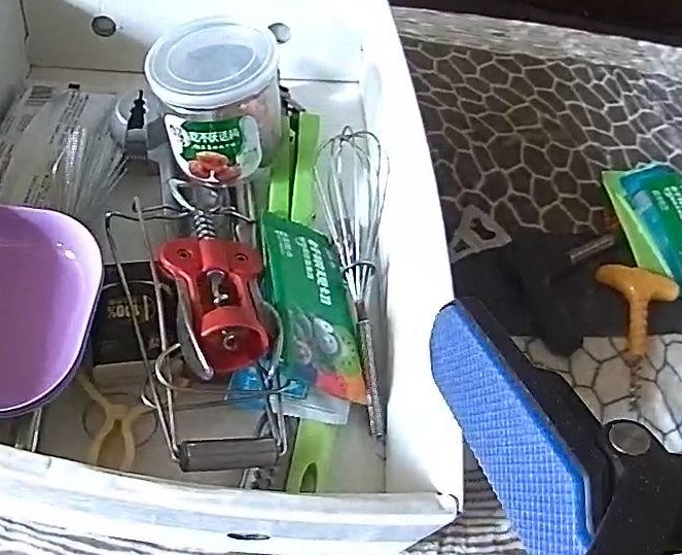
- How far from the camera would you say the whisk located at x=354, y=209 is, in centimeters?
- Maybe 43.9 centimeters.
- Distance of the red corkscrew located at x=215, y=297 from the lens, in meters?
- Somewhere near 0.344 meters.
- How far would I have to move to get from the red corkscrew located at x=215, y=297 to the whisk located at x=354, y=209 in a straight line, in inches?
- approx 5.3 inches
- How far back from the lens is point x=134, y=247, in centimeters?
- Roughly 39.2 centimeters from the viewpoint.
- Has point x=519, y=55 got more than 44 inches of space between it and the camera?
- no
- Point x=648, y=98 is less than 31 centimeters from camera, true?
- no
